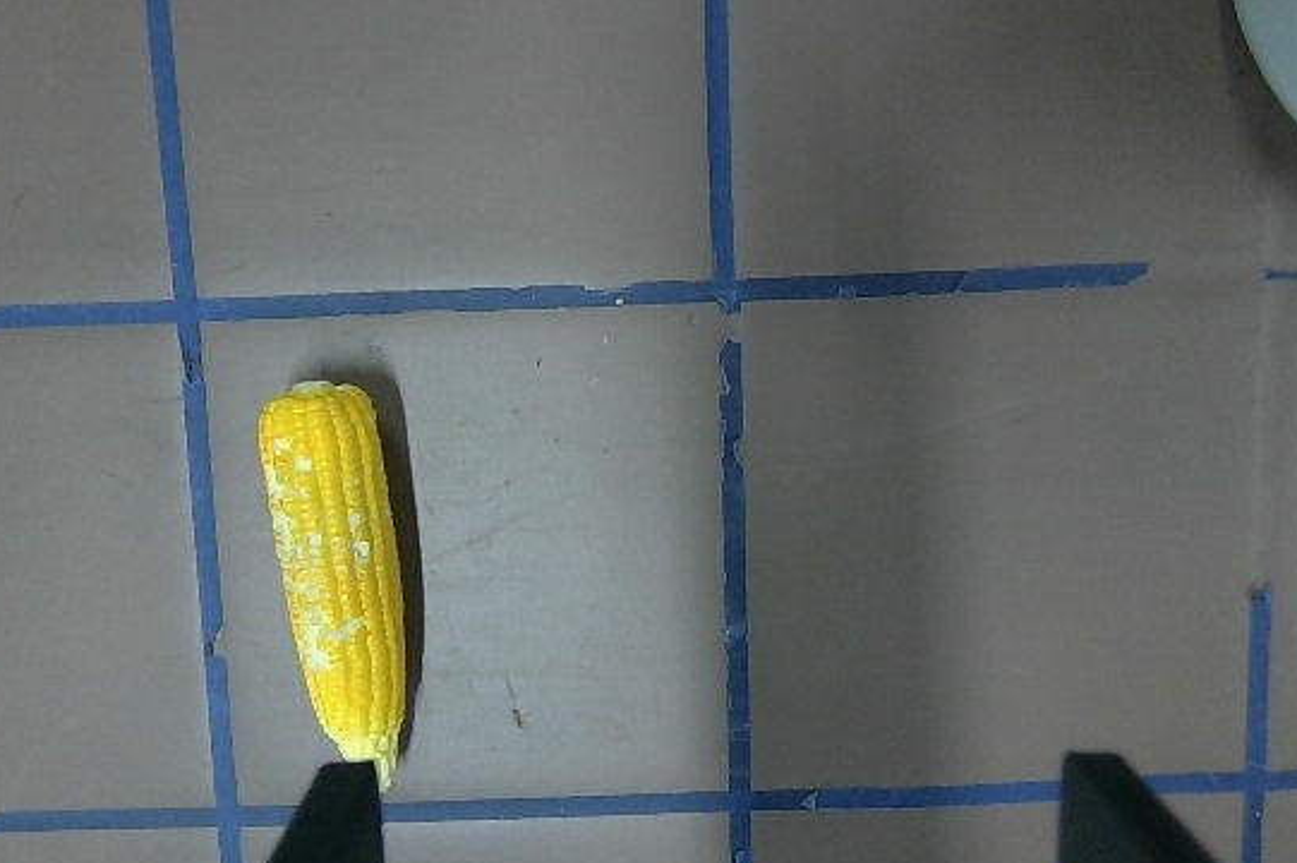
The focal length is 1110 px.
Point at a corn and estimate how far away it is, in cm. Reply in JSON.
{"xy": [322, 459], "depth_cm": 45.6}
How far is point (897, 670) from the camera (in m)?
0.511
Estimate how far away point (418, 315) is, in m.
0.491
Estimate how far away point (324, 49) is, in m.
0.475
